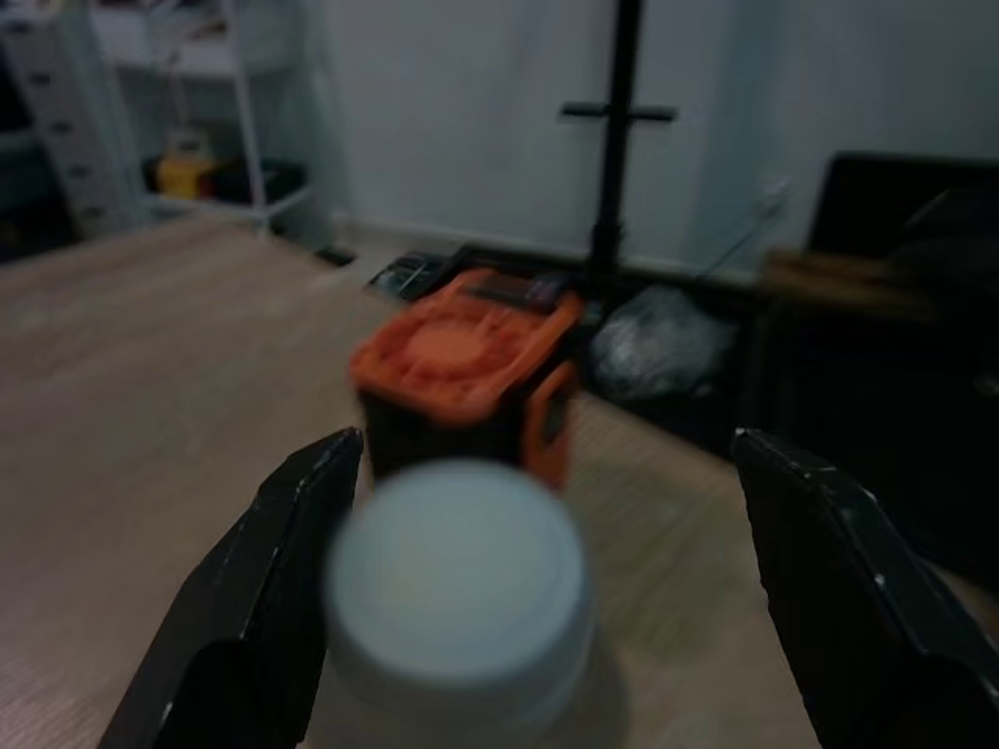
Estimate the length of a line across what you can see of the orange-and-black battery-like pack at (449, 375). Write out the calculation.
Physical span ~ 8.4 cm
Edge pixels: (351, 370), (577, 382)
Span in the image = sqrt((577 - 351)**2 + (382 - 370)**2) = 226 px
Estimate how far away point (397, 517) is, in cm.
9.3
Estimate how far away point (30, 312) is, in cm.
40.7
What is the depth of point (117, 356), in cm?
36.1
